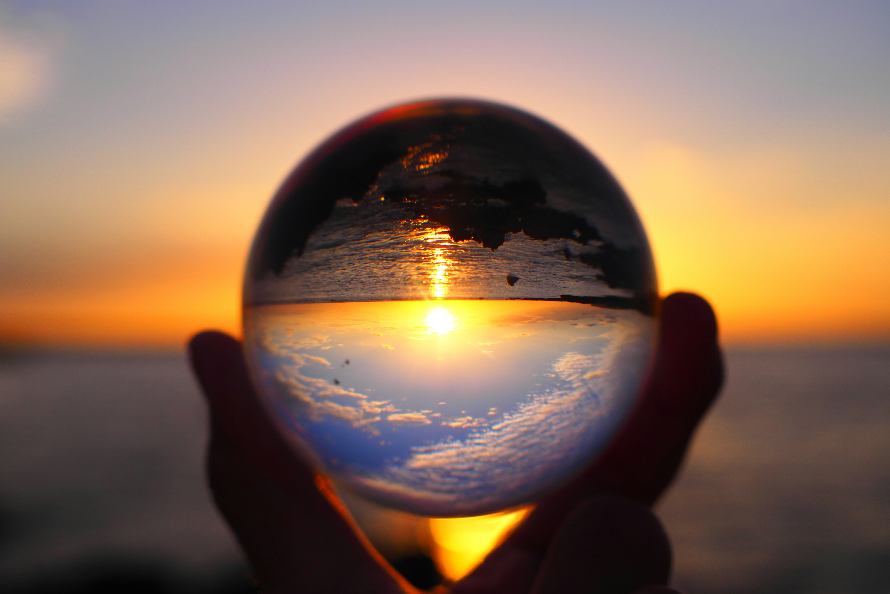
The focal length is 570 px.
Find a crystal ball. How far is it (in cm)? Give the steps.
Location: (450, 306)
Endpoints: (368, 495), (532, 117)
Size in the image = sqrt((532 - 368)^2 + (495 - 117)^2) = 412 px
Physical size ≈ 8.0 cm
Depth = focal length * physical size / size in the image = 570 * 8.0 / 412 = 11.1 cm
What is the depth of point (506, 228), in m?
0.108
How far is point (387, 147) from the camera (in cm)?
11.3
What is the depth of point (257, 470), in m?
0.142
